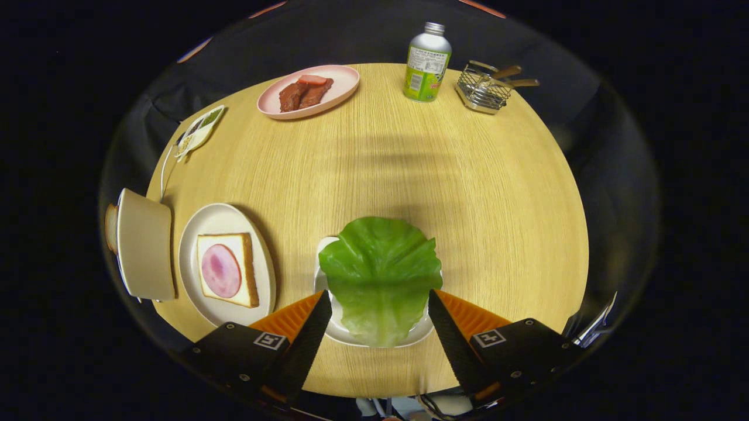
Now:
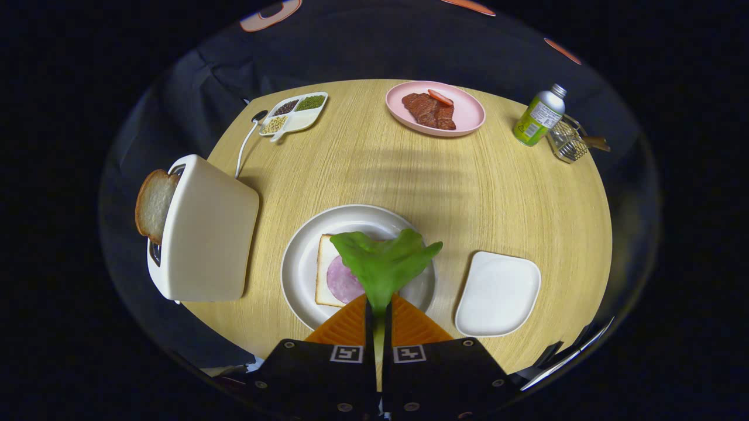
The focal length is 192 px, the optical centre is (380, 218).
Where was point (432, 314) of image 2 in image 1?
hidden
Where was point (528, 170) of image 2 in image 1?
[418, 128]
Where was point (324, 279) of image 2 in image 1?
[202, 274]
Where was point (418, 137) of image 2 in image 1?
[282, 124]
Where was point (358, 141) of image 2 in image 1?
[233, 144]
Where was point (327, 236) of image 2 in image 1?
[201, 236]
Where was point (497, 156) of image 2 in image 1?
[371, 121]
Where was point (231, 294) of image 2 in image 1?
[167, 296]
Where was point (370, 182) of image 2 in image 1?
[233, 181]
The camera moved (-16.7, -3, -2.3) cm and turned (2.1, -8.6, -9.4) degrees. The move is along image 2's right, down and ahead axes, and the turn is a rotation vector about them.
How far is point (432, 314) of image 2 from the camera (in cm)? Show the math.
Match in image 1: hidden, so can't triangulate
Depth by eye ≈ 22.4 cm
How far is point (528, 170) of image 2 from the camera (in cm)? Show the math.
Match in image 1: (418, 128)
Lens distortion: too large to triangulate
Depth by eye ≈ 28.2 cm
